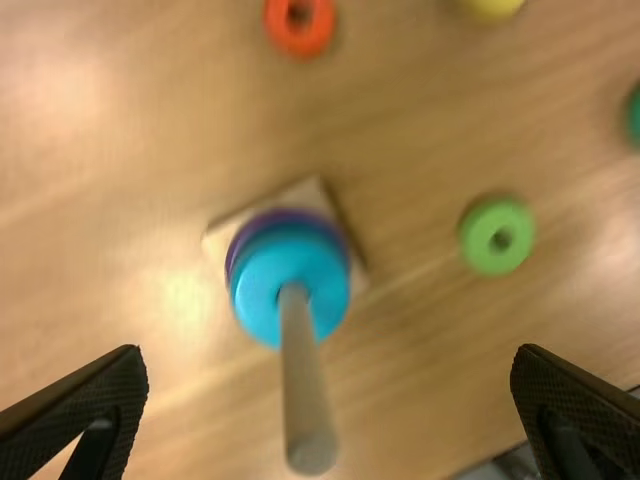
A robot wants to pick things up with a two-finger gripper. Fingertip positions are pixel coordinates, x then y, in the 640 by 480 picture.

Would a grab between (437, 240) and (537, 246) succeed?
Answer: Yes

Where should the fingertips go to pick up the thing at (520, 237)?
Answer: [[470, 280], [510, 187]]

